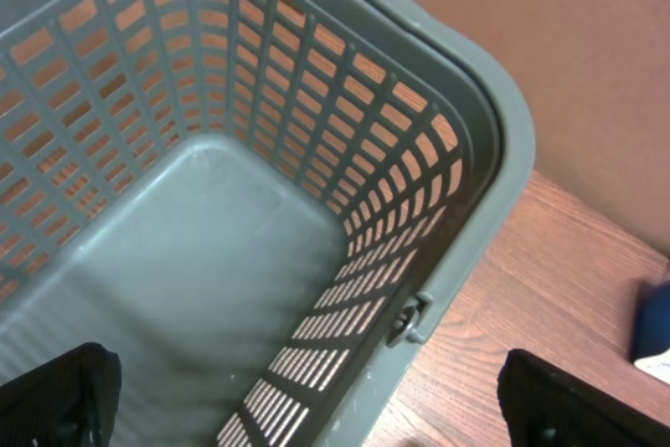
In image space, the end effector points at the grey basket seen at <490, 101> after moving up.
In this image, the grey basket seen at <490, 101> sits on the gripper's right.
The fingertips would come level with the grey basket seen at <490, 101> after a forward move of 6.6 in.
